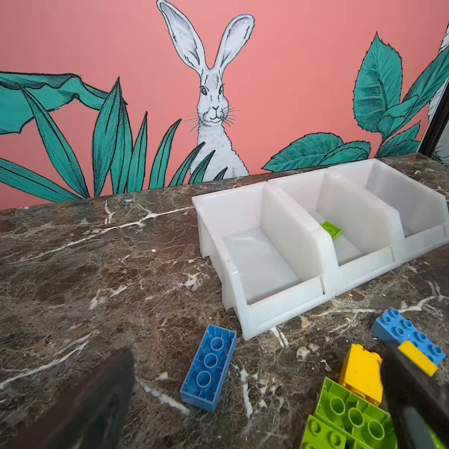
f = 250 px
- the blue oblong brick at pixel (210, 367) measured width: 3.7 cm
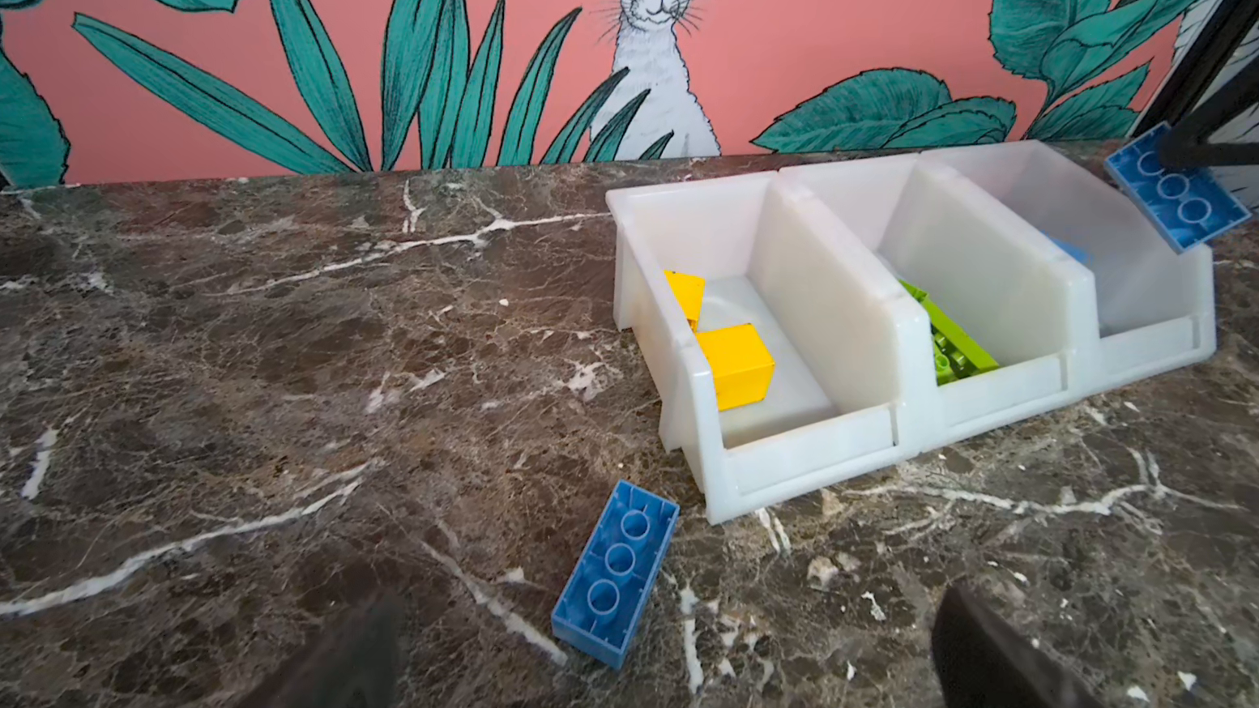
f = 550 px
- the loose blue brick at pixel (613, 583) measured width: 3.3 cm
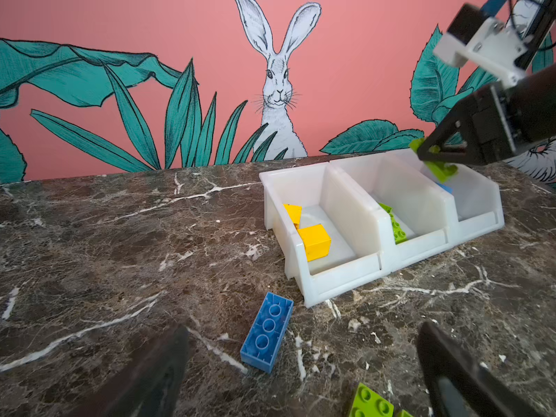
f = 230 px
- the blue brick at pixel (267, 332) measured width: 3.4 cm
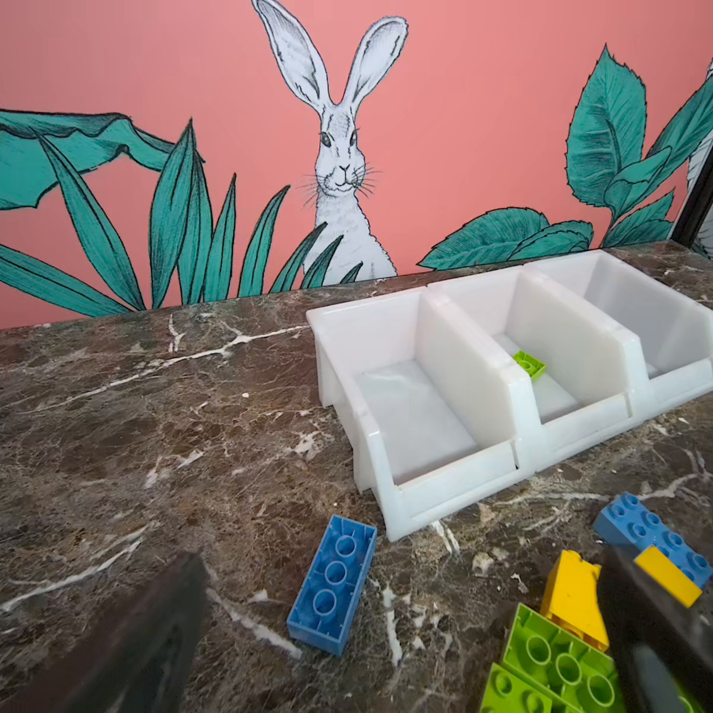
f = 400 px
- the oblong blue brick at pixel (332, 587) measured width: 3.5 cm
